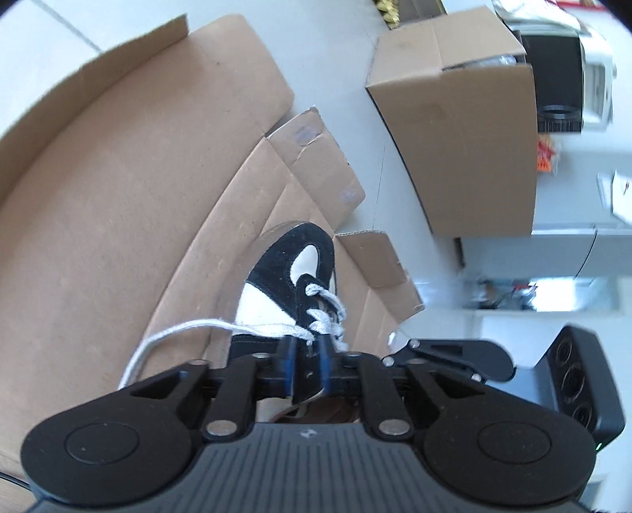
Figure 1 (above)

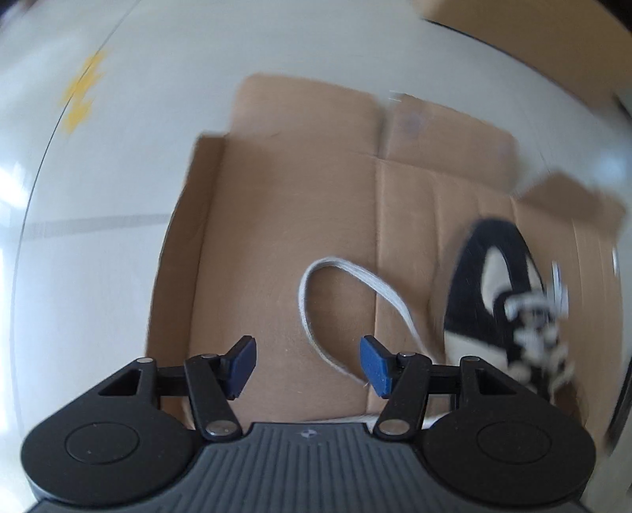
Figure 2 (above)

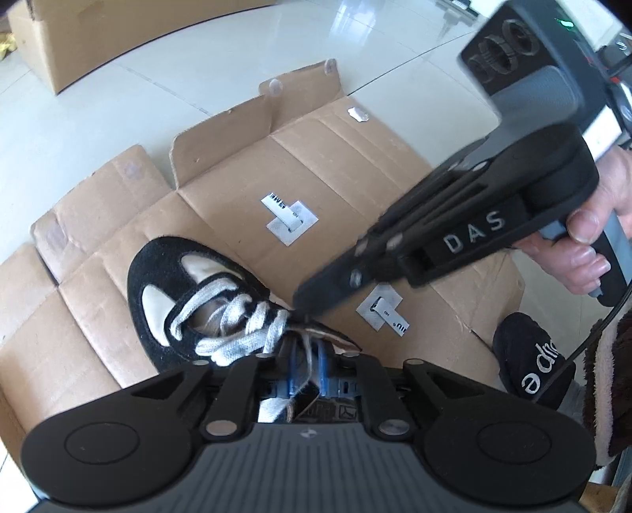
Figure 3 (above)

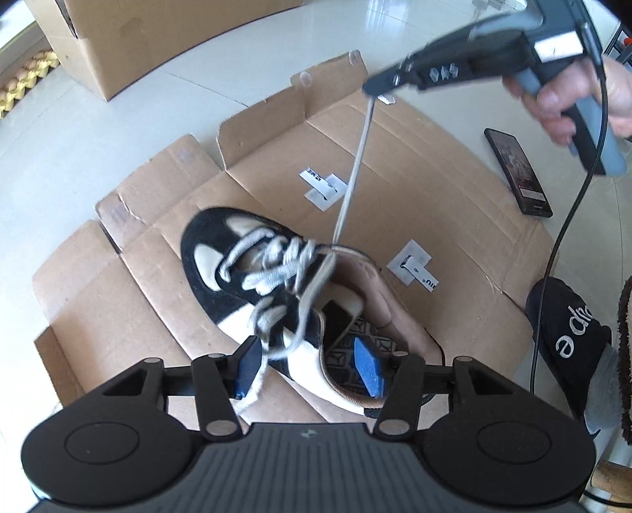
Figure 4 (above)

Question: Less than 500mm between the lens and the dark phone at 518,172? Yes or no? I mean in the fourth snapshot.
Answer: Yes.

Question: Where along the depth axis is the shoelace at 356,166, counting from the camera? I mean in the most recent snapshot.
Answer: 326mm.

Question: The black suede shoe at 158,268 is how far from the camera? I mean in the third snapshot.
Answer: 190mm.

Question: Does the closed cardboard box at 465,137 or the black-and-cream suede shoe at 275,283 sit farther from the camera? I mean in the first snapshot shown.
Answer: The closed cardboard box.

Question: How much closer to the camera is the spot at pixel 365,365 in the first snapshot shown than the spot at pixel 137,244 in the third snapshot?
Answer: 140mm.

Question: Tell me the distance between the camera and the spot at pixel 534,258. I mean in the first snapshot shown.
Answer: 1210mm.

